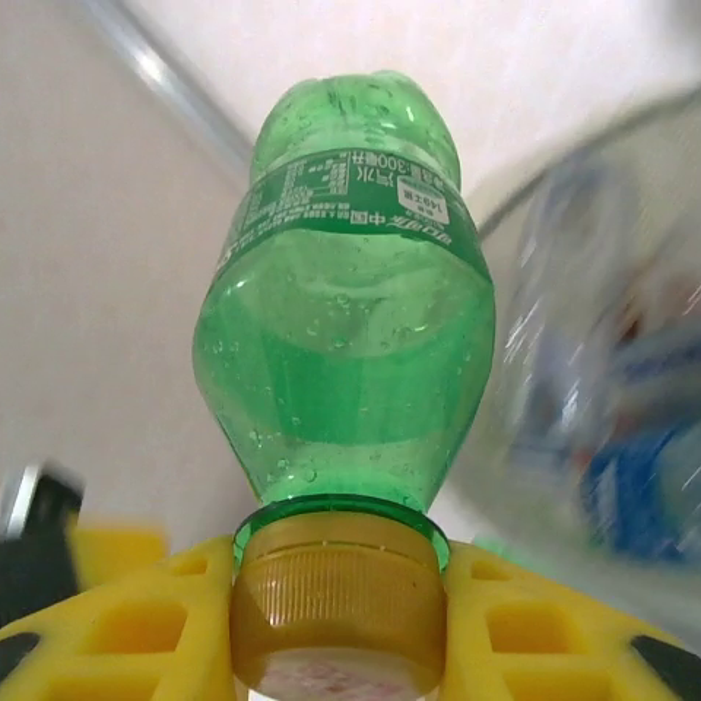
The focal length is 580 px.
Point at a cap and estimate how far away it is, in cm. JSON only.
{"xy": [339, 595], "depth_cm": 7.0}
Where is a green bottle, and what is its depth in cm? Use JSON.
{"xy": [345, 329], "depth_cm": 8.5}
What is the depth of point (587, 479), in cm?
28.3
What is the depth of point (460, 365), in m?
0.09
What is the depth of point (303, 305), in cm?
8.7
